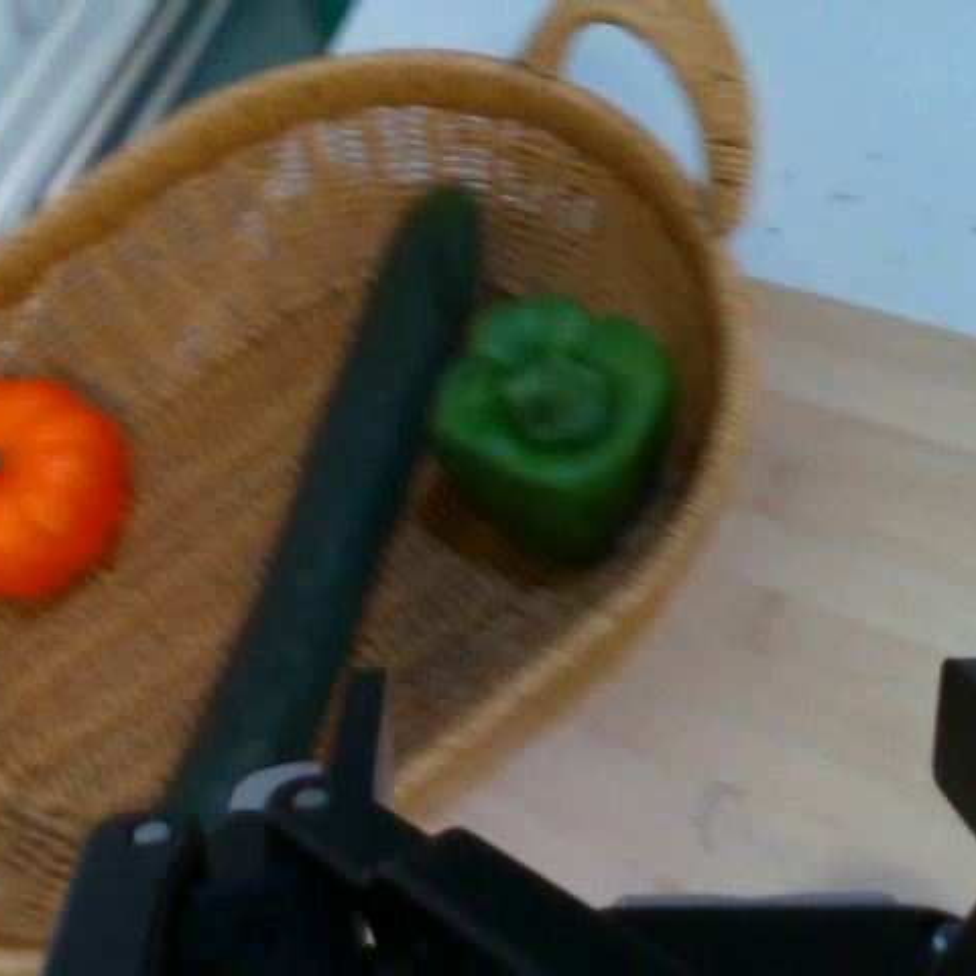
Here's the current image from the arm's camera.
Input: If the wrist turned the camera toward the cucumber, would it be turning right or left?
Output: left
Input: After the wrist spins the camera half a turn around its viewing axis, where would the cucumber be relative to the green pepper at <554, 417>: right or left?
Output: right
